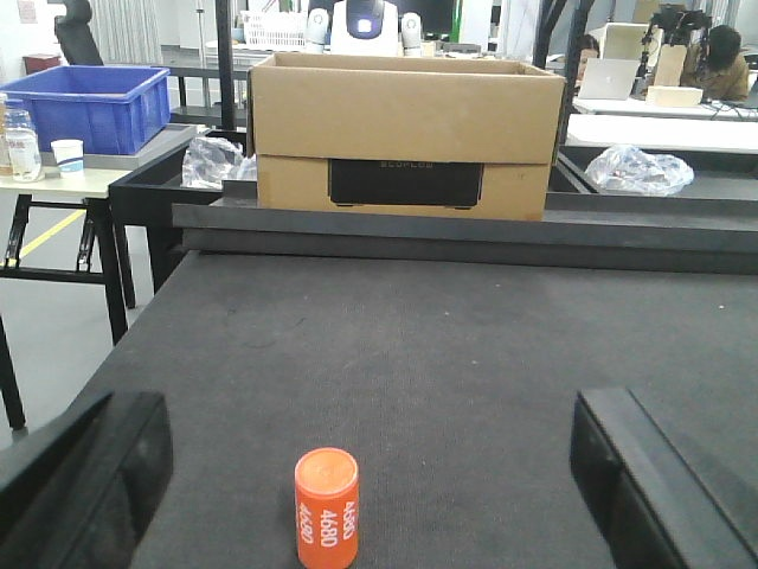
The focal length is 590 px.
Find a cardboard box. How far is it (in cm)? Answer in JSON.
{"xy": [462, 129], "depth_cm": 88.8}
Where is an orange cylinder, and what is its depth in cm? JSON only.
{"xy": [325, 471], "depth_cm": 42.0}
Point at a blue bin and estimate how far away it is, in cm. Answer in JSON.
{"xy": [114, 109], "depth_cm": 144.8}
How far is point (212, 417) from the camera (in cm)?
59.2
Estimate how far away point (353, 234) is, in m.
0.93
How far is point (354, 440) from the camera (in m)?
0.56
